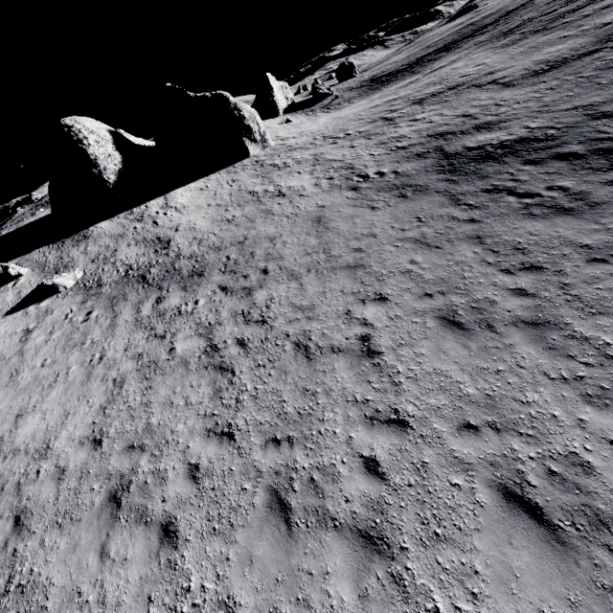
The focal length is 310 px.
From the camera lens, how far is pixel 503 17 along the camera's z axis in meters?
47.7

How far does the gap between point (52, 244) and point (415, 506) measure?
27889 millimetres

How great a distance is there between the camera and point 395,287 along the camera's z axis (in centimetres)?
976

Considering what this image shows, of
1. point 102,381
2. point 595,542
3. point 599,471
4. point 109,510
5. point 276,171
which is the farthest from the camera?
point 276,171

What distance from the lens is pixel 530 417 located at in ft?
18.6

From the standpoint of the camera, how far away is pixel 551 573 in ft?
13.7

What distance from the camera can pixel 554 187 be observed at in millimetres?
10734

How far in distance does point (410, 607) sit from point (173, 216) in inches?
927

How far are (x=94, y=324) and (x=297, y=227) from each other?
34.3ft

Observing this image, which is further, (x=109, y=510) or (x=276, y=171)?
(x=276, y=171)

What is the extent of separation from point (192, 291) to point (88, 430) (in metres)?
6.58

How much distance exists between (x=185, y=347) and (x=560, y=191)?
14.0m

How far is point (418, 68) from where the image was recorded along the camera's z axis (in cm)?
5256

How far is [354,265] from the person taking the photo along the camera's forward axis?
37.5 ft

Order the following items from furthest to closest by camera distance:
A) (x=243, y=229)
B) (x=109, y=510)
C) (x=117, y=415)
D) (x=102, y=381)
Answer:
(x=243, y=229)
(x=102, y=381)
(x=117, y=415)
(x=109, y=510)

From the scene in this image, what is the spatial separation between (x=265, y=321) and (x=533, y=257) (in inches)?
326

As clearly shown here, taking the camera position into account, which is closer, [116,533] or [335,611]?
[335,611]

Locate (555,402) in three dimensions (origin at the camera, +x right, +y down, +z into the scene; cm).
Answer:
(463, 179, 571)

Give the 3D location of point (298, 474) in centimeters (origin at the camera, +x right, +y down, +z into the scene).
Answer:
(-17, 347, 632)

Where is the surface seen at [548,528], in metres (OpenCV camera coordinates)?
(3.55, 3.26, 4.50)

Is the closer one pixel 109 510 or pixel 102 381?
pixel 109 510

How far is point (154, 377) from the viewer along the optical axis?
1009 centimetres

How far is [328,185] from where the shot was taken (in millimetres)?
18562
